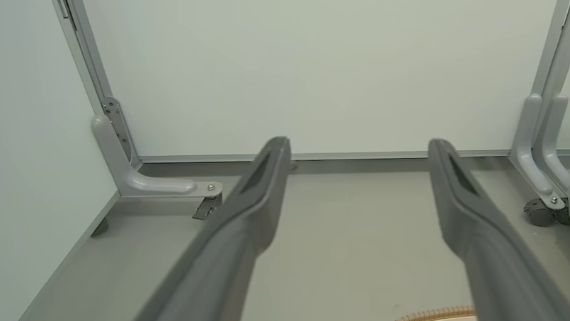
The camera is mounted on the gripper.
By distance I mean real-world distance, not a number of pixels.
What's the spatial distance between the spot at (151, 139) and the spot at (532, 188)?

936 mm

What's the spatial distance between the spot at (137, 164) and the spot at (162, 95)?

203 mm

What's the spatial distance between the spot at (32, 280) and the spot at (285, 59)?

564 mm

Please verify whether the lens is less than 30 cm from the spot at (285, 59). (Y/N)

N

